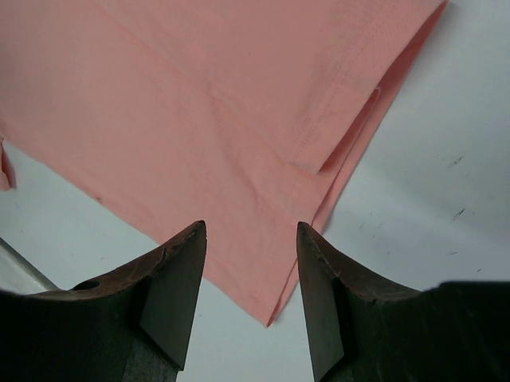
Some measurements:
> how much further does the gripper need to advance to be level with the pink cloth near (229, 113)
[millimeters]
132 mm
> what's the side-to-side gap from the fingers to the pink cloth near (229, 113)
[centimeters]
2 cm left
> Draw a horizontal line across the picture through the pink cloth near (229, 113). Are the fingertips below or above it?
below
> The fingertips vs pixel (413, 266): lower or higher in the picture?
higher
